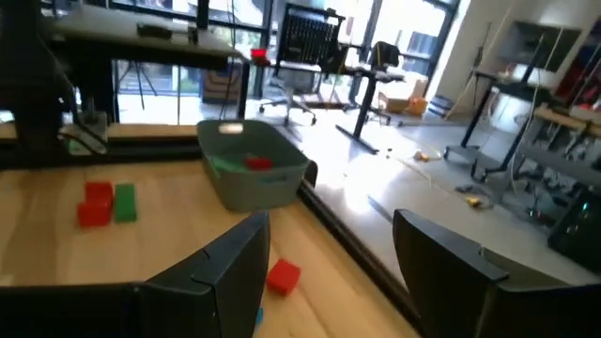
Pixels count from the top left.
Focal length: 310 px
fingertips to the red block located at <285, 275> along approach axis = 7.3 in
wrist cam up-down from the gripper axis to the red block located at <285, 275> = Down by 7.0 in
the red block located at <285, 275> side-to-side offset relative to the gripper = Left by 1.4 in
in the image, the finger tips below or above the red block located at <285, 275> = Above
